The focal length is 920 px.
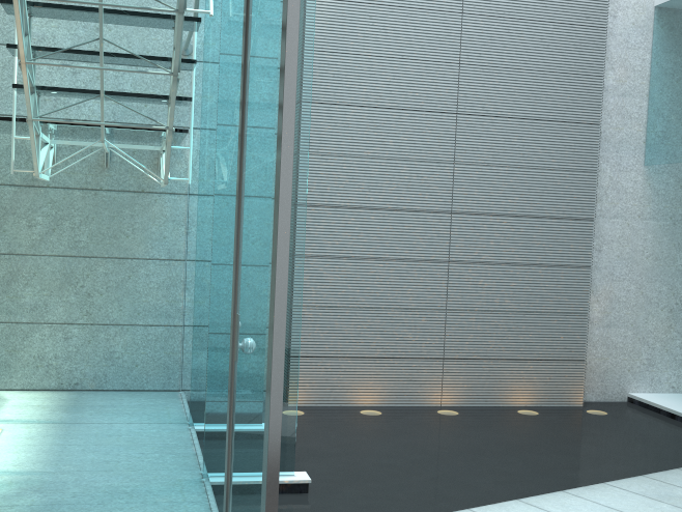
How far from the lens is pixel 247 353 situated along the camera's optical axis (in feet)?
8.22

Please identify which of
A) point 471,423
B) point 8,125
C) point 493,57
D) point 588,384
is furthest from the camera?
point 588,384

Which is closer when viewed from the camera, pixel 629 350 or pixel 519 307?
pixel 519 307

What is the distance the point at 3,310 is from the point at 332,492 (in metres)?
2.56

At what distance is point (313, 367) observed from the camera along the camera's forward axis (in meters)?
5.65

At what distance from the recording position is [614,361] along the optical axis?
249 inches

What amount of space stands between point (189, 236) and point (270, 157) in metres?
3.16

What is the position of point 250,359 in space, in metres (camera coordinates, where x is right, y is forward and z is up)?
(-0.24, 2.44, -0.27)

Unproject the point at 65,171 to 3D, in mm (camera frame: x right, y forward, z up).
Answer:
(-1627, 5443, 499)

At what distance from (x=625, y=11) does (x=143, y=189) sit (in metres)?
3.41

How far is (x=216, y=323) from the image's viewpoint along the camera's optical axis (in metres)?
3.47

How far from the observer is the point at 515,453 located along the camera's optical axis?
15.5 ft

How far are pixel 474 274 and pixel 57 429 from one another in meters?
2.72

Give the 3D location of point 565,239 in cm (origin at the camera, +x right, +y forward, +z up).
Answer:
(146, 599, 10)

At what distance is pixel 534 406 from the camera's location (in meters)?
6.01

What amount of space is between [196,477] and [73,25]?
2.94 metres

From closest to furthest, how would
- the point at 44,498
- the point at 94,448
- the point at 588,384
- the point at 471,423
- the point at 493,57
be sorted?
1. the point at 44,498
2. the point at 94,448
3. the point at 471,423
4. the point at 493,57
5. the point at 588,384

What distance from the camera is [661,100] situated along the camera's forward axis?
612 cm

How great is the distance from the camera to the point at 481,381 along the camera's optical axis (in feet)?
19.4

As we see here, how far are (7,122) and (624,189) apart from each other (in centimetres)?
397

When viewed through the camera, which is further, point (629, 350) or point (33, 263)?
point (629, 350)

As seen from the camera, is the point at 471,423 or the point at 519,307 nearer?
the point at 471,423

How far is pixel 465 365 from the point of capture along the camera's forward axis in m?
5.87
